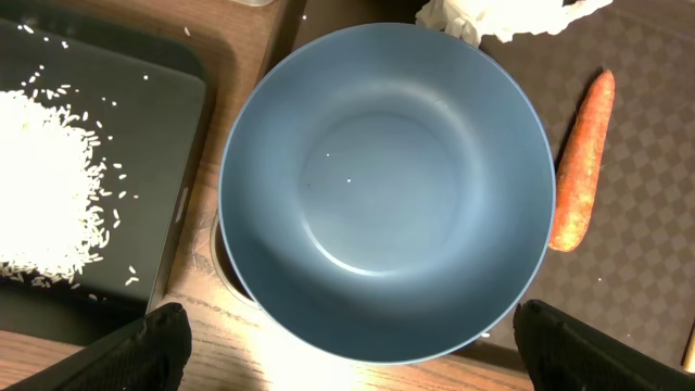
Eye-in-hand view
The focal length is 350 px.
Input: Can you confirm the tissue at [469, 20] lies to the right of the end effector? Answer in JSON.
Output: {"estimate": true}
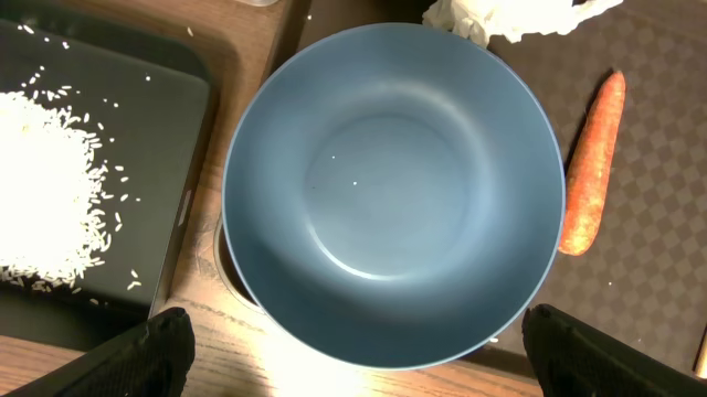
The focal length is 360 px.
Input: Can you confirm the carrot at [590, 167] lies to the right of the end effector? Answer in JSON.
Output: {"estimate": true}
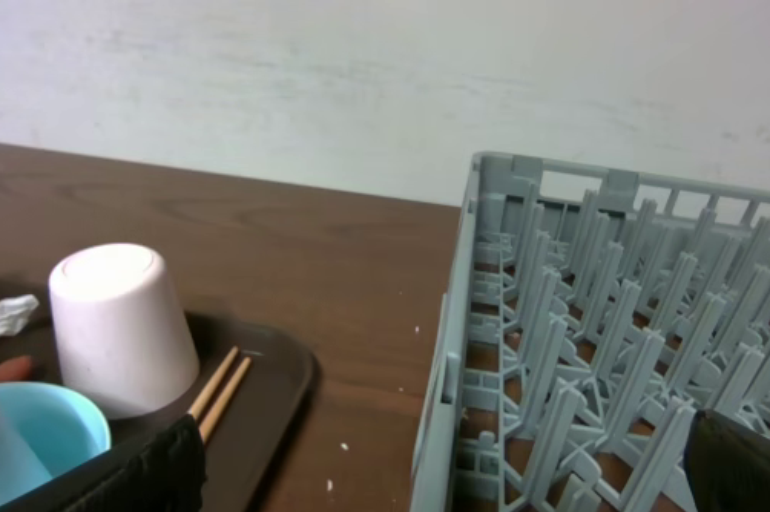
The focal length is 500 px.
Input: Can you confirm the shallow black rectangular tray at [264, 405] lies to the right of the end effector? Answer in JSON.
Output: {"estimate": false}
